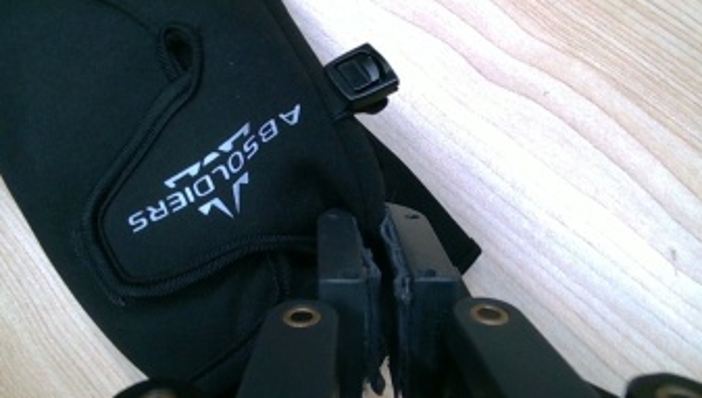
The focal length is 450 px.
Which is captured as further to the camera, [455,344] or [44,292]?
[44,292]

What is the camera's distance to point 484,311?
7.2 centimetres

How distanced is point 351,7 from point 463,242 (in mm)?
111

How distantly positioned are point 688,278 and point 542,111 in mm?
80

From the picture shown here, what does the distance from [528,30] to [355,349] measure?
0.553ft

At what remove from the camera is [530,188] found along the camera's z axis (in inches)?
6.95

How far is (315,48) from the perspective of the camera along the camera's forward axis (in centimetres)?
19.4

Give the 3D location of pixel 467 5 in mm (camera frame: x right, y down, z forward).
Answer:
(49, -82, 197)

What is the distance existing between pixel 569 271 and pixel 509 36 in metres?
0.10

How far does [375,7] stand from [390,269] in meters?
0.14

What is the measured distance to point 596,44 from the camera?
19.1 centimetres

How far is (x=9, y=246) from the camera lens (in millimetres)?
176

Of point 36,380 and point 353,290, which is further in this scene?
point 36,380

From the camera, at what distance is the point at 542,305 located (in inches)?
6.54

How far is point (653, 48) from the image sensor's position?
0.622 ft

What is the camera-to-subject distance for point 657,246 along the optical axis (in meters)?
0.17

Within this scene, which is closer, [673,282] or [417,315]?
[417,315]

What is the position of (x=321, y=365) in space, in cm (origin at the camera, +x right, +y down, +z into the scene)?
(-0.4, 2.2, 5.9)

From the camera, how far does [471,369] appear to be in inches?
2.45

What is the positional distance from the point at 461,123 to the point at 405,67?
0.03 m

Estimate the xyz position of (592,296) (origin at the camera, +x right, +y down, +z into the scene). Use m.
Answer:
(0.087, 0.036, 0.166)
